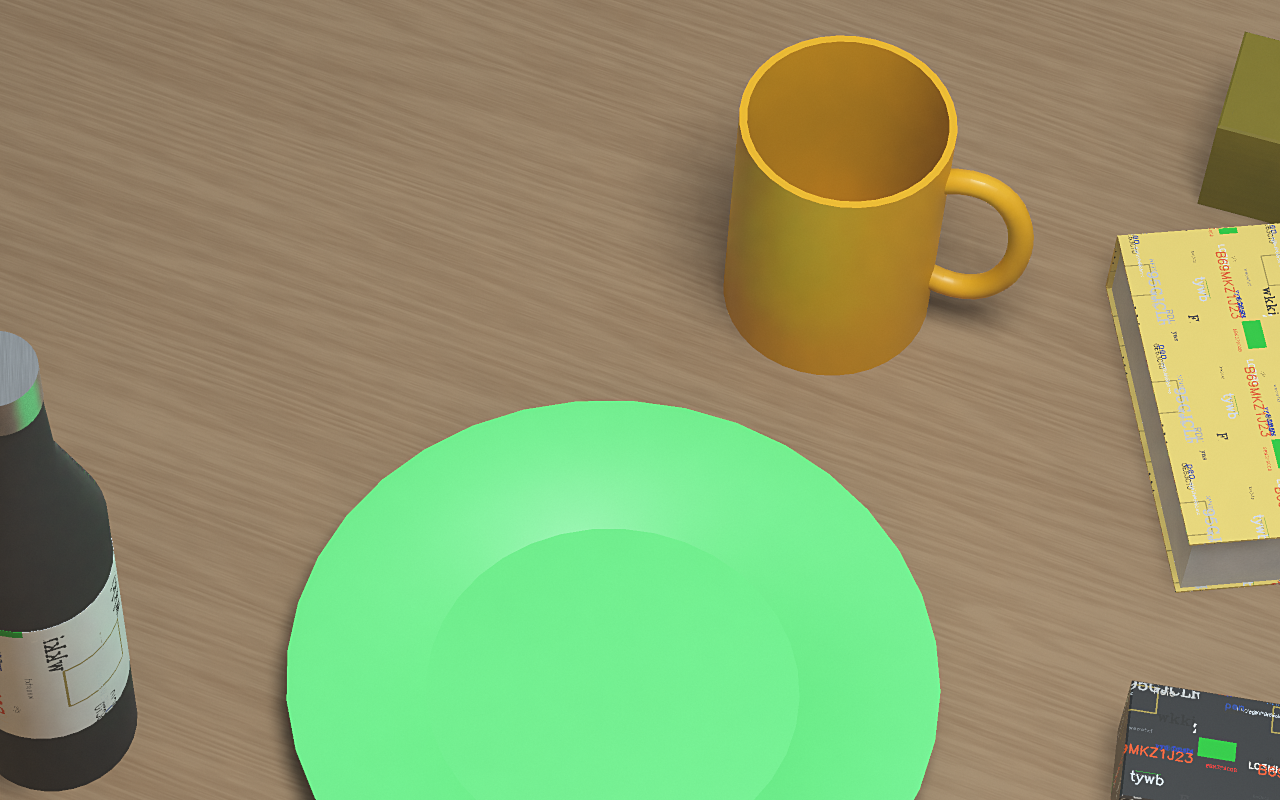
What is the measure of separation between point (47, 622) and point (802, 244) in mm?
332

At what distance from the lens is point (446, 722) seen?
1.427 metres

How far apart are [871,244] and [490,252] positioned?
7.03 inches

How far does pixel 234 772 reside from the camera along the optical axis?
1.417 m

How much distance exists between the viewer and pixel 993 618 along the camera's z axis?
1465 mm

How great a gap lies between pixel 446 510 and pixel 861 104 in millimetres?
230

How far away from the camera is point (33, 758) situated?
138.9 cm

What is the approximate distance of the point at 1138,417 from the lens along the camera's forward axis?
151.9 cm

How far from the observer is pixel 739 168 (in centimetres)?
146.6

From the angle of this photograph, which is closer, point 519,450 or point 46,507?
point 46,507

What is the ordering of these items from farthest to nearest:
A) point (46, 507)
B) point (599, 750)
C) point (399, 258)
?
point (399, 258) → point (599, 750) → point (46, 507)

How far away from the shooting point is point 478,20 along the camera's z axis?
162.2cm

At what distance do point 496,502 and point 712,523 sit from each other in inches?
3.29

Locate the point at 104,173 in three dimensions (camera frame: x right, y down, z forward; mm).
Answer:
(-219, -93, 1569)

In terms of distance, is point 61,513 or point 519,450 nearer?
point 61,513

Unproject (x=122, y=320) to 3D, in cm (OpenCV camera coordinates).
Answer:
(-20.6, -3.2, 152.9)

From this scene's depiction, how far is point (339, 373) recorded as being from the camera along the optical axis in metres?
1.518
